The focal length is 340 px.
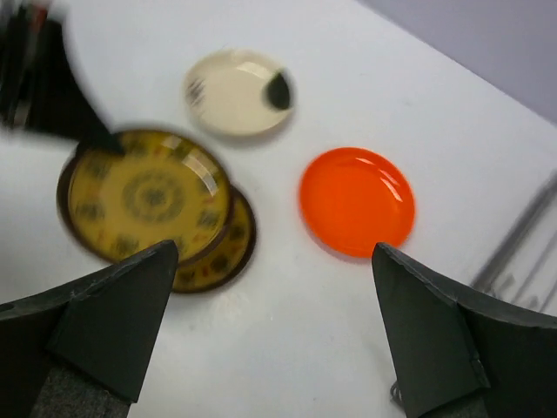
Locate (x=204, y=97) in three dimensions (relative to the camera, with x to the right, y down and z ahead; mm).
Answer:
(-116, -156, 485)

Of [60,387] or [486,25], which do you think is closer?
[60,387]

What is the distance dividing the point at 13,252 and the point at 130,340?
0.369 meters

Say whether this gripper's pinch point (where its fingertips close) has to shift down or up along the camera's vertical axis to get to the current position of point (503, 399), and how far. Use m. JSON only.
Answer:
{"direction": "down", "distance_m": 0.017}

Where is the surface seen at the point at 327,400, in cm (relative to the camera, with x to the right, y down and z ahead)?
(4.2, 19.8, 34.6)

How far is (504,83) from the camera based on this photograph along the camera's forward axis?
565mm

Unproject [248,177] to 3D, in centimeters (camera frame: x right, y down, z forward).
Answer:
(-4.9, -3.8, 44.5)

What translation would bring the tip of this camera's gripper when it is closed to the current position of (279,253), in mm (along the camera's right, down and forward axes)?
(-2, 37, 257)

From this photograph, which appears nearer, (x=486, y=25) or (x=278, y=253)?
(x=278, y=253)

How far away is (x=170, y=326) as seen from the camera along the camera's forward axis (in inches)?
14.19

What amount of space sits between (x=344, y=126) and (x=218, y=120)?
180mm

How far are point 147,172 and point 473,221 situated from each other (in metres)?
0.407

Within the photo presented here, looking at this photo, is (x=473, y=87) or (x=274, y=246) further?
(x=473, y=87)

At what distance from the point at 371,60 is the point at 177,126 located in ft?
1.092

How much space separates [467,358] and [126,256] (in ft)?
0.974

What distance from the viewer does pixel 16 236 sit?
383 millimetres

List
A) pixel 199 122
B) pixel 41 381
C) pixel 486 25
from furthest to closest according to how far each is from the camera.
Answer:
1. pixel 486 25
2. pixel 199 122
3. pixel 41 381

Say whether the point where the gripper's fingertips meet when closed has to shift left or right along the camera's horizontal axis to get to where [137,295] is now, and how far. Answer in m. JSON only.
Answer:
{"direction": "left", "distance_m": 0.043}

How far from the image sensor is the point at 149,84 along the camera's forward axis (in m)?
0.493

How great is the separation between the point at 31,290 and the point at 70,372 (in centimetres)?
36.3

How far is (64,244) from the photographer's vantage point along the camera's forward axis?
38.5cm

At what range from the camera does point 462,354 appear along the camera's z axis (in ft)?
0.238

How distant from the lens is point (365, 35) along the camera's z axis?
1.927ft

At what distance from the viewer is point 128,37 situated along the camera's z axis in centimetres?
52.8

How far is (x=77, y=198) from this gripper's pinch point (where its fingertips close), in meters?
0.235

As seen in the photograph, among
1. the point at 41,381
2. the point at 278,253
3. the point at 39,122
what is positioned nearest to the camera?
the point at 41,381

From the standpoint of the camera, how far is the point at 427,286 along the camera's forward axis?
93 millimetres
